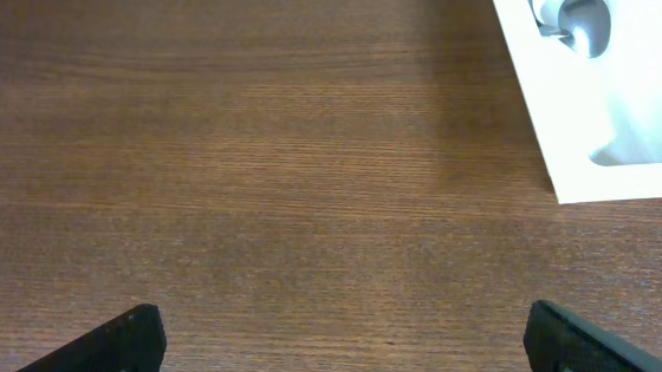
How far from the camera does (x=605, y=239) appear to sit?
0.190 meters

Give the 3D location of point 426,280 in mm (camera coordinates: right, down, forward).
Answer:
(48, 48, 192)

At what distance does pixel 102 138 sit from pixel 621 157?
1.045ft

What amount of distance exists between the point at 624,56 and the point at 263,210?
244mm

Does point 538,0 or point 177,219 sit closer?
point 177,219

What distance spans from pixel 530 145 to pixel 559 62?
0.068 metres

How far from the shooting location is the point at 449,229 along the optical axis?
203 mm

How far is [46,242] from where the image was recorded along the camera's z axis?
0.228m

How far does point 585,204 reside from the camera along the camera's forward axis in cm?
19.9

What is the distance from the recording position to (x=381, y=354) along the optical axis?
0.179 meters

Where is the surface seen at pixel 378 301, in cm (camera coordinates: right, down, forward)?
(2.4, 5.8, 19.0)

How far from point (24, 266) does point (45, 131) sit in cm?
9.6

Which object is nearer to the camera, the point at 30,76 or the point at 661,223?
the point at 661,223

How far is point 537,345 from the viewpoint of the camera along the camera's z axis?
89mm

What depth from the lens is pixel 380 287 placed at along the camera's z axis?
0.194 m

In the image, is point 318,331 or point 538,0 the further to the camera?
point 538,0

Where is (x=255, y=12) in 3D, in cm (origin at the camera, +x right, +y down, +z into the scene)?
(-5.8, -13.5, 30.0)

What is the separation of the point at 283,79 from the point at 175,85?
7.7 centimetres

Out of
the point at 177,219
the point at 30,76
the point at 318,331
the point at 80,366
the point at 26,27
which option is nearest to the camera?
the point at 80,366

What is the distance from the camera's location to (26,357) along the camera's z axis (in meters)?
0.199

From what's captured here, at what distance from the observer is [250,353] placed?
187 mm

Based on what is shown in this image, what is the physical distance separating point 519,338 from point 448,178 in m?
0.089

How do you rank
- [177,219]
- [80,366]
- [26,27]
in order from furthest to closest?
[26,27], [177,219], [80,366]
